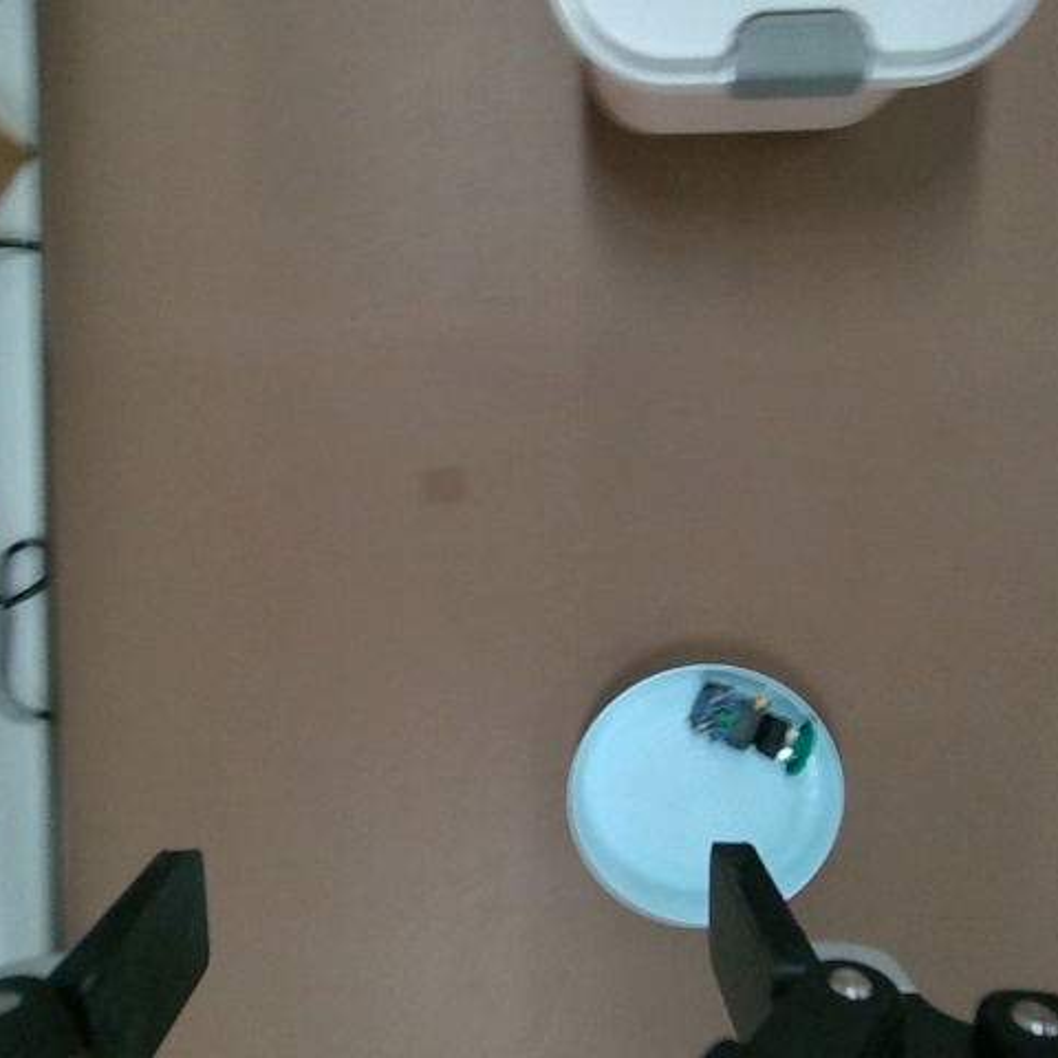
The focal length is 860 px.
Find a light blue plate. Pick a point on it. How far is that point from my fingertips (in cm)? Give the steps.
Where the fingertips would meet: pixel (462, 861), depth: about 16.4 cm
Light blue plate: pixel (657, 792), depth: about 59.8 cm
Forward = object depth - fingertip depth = 59.8 - 16.4 = 43.4 cm
Right of the fingertips: about 11.0 cm
Down from the fingertips: about 11.6 cm
Distance = sqrt(forward^2 + right^2 + down^2) = sqrt(43.4^2 + 11.0^2 + 11.6^2) = 46.3 cm
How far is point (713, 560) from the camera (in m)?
0.581
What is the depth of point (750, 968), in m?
0.121
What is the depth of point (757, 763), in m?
0.590
